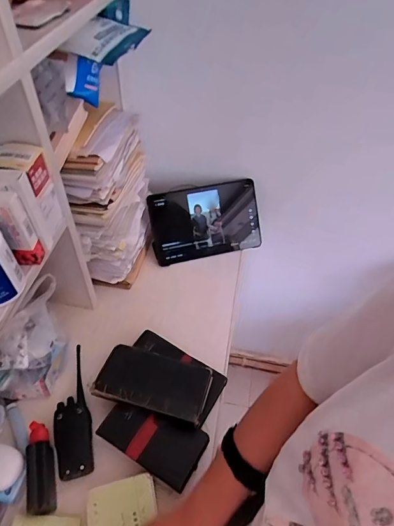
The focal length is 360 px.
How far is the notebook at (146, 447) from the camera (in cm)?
55.3
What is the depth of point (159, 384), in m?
0.59
